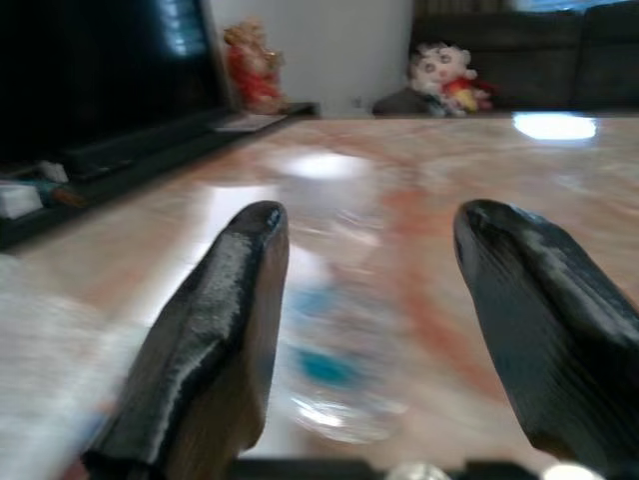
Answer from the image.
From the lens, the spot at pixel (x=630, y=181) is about 447 millimetres away.
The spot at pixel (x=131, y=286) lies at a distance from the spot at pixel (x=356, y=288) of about 205 millimetres.
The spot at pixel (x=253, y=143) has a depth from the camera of 819 millimetres.
